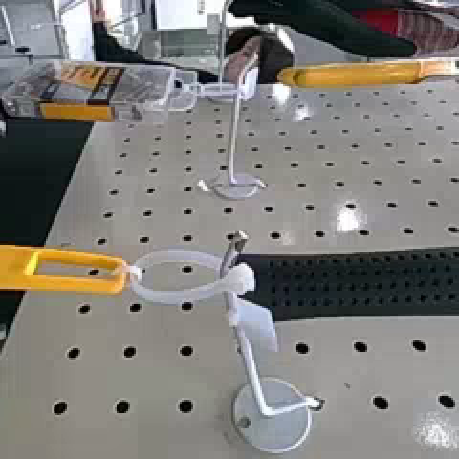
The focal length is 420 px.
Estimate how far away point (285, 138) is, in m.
0.38
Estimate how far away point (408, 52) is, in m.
0.40
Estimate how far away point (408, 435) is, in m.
0.17
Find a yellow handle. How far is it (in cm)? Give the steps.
Pixel: (402, 71)
Edges: (280, 78), (454, 69)
Size in pixels = sqrt((454 - 280)**2 + (78 - 69)**2) = 174 px
Actual size ~ 9.9 cm
Distance from the camera = focal length * actual size / size in pixels = 420 * 9.9 / 174 = 23.9 cm
